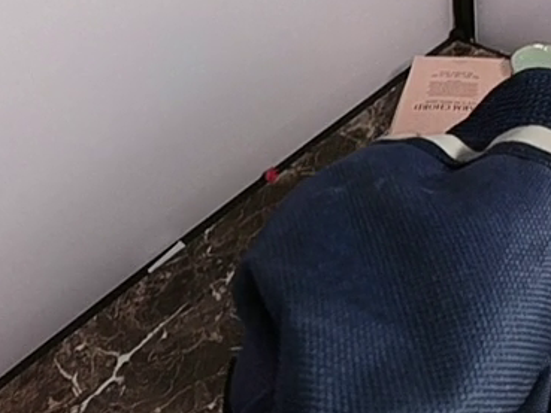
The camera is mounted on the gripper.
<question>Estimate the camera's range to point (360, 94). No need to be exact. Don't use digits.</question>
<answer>Eighty centimetres</answer>
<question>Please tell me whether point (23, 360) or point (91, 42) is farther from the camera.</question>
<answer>Point (23, 360)</answer>
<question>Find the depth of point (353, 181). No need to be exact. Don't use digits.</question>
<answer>Ten centimetres</answer>
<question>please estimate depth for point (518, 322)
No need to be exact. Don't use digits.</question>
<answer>Seven centimetres</answer>
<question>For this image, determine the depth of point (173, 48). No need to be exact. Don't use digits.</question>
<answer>Fifty-six centimetres</answer>
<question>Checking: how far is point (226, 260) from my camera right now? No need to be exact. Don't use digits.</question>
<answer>Sixty-three centimetres</answer>
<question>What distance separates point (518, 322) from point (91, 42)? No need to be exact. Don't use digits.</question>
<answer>Fifty-two centimetres</answer>
